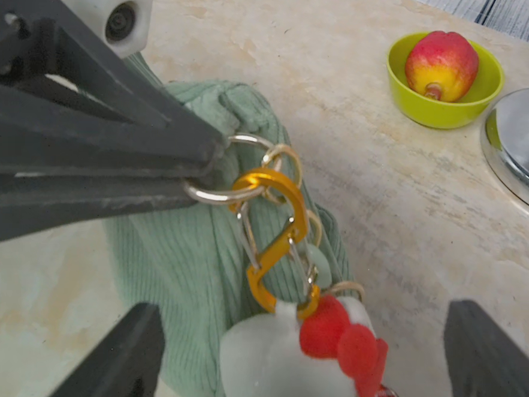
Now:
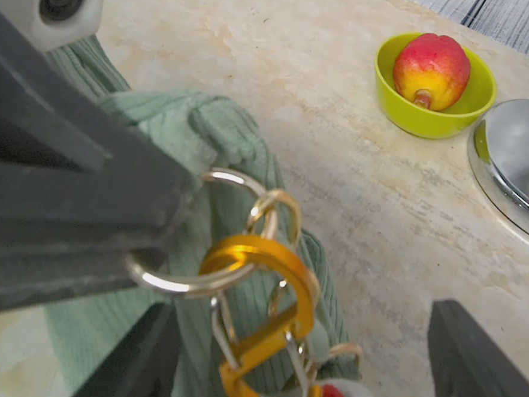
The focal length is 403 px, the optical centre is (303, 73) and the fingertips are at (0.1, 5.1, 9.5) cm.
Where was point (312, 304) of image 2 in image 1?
[305, 216]
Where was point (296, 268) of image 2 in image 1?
[295, 192]
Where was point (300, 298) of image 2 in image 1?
[296, 210]
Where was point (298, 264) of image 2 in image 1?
[297, 190]
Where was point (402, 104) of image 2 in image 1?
[414, 98]
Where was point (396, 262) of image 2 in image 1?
[411, 241]
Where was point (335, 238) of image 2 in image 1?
[354, 221]
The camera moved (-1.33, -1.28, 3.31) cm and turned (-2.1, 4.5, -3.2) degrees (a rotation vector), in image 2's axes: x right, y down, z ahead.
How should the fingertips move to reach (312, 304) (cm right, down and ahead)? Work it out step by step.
In image 1: (305, 216)
Lens distortion: small
With the camera's turn undone = (305, 216) rotated by (2.1, -4.5, 3.2) degrees = (266, 199)
Disparity in y = 199 - 304 = -105 px
Pixels from centre = 199 - 73 = 126 px
Depth = (focal length * move down - pixels from centre * move ahead) / disparity = (403 * (-1.28) - 126 * 3.31) / (-105) = (-515.84 - 417.06) / (-105) = -932.9 / (-105) = 8.9 cm
Right of the camera ~ 0.2 cm
Down from the camera ~ 4.7 cm
From the fingertips = (right, down, depth) - fingertips = (0.2, 4.7, 8.9) - (0.1, 5.1, 9.5) = (0.1, -0.4, -0.6) cm
Between the fingers? yes
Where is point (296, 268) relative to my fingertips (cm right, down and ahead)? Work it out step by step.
In image 1: (295, 192)
Lens distortion: small
With the camera's turn undone = (295, 192) rotated by (2.1, -4.5, 3.2) degrees = (257, 175)
Disparity in y = 175 - 268 = -93 px
Pixels from centre = 175 - 73 = 102 px
Depth = (focal length * move down - pixels from centre * move ahead) / disparity = (403 * (-1.28) - 102 * 3.31) / (-93) = (-515.84 - 337.62) / (-93) = -853.46 / (-93) = 9.2 cm
Right of the camera ~ -0.1 cm
Down from the camera ~ 4.1 cm
From the fingertips = (right, down, depth) - fingertips = (-0.1, 4.1, 9.2) - (0.1, 5.1, 9.5) = (-0.2, -1.0, -0.3) cm
Between the fingers? yes
